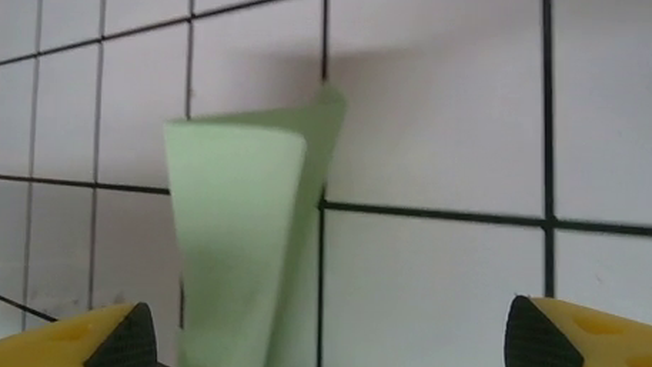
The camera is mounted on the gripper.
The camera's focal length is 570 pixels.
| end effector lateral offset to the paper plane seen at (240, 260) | 35 mm left. |
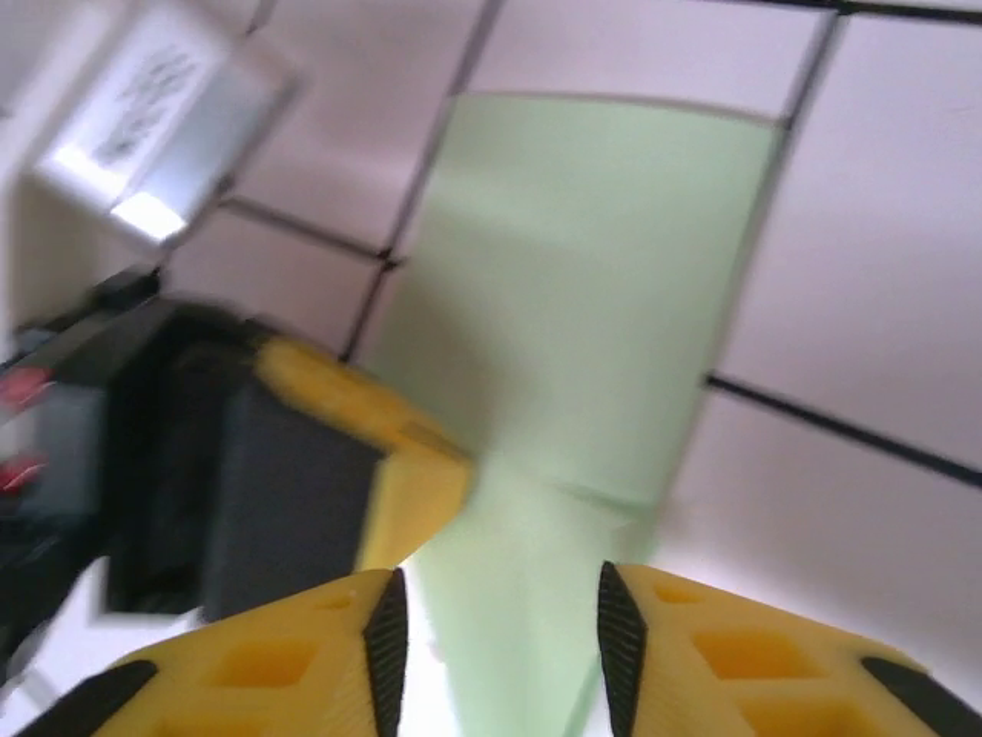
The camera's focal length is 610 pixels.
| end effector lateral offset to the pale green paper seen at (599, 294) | 27 mm right. |
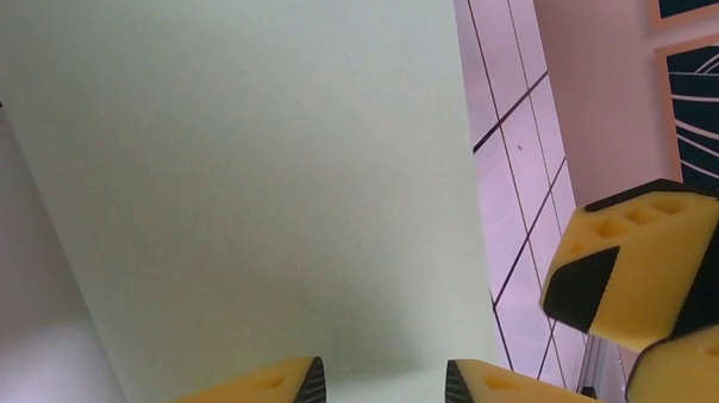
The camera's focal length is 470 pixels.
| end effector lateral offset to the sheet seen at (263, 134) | 24 mm left. |
